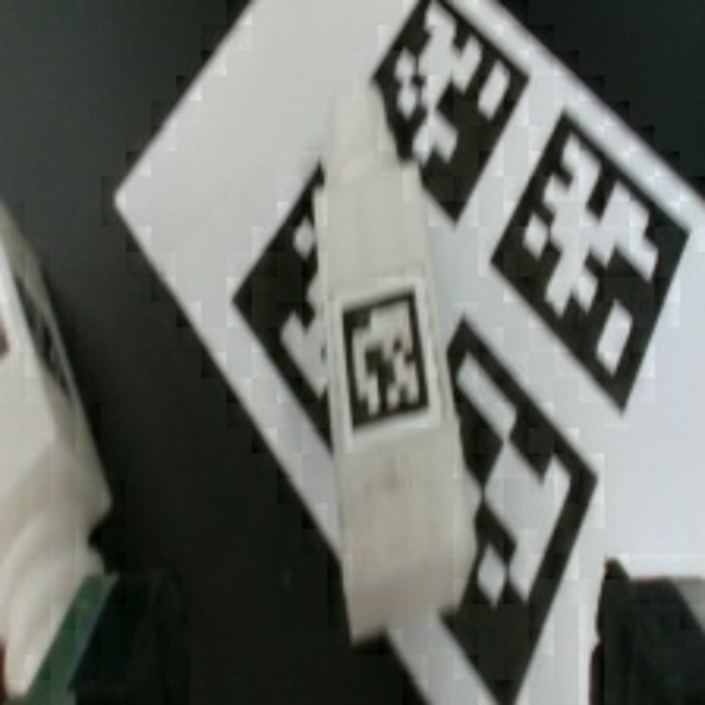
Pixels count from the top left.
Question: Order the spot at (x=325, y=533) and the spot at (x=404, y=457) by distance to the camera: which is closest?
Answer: the spot at (x=404, y=457)

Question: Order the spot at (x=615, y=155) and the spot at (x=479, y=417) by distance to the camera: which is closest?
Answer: the spot at (x=479, y=417)

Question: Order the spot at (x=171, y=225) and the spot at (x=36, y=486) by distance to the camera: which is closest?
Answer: the spot at (x=36, y=486)

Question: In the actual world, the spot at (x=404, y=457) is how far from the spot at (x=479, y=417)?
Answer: 4.2 centimeters

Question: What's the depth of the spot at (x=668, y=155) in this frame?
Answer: 17.6 centimeters

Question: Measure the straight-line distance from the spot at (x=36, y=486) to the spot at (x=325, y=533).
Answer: 7.4 centimeters

